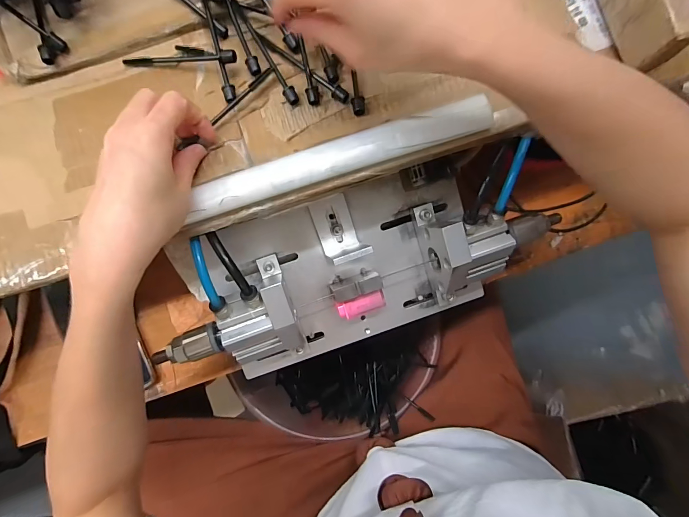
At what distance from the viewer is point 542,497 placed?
0.240 metres

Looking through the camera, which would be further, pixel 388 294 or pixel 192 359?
pixel 388 294

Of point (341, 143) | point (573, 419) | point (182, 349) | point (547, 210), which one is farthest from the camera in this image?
point (573, 419)

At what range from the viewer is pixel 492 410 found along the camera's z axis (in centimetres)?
48.4

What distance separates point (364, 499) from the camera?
1.282 feet

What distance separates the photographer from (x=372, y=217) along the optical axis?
0.371m

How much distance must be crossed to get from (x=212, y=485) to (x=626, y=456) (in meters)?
0.859

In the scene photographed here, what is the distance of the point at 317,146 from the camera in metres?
0.269

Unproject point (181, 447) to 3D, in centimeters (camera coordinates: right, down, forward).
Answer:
(-21.1, 24.4, 43.8)

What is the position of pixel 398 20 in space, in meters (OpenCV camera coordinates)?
(0.028, -0.126, 0.191)

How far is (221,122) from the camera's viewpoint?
0.288 meters

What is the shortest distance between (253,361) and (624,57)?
42.7 centimetres

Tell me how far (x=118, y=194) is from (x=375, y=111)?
7.84 inches

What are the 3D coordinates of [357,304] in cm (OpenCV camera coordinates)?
(1.3, 4.6, 35.5)

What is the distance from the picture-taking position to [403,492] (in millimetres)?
336

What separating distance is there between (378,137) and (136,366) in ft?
0.825

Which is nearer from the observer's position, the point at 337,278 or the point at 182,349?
the point at 182,349

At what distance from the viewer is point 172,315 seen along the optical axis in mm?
394

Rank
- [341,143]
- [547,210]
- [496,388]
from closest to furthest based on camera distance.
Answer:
[341,143] → [547,210] → [496,388]

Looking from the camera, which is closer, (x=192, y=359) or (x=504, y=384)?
(x=192, y=359)

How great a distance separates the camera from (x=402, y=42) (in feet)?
0.650

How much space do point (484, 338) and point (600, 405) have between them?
0.326 metres

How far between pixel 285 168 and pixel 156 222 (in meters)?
0.101
